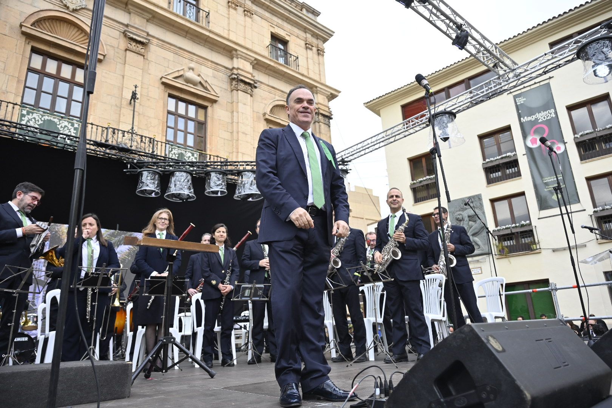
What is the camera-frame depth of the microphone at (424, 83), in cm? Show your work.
Edges: (416, 74), (432, 92)
Real size across the line of sight ≈ 25.3 cm
Size in pixels = √((432 - 416)² + (92 - 74)²) = 24 px
Focal length ≈ 400 px
Depth = focal length × real size / size in pixels = 400 × 25.3 / 24 = 421.7 cm
